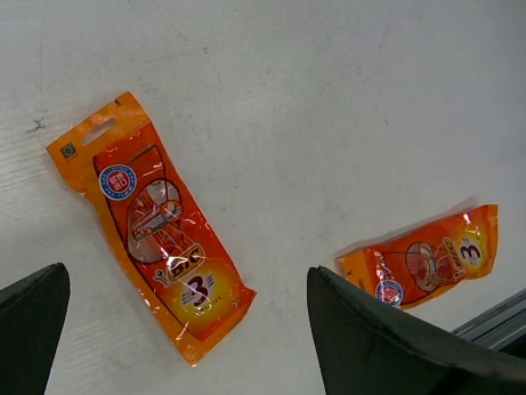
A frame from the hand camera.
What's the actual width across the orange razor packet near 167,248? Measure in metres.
About 0.07m.

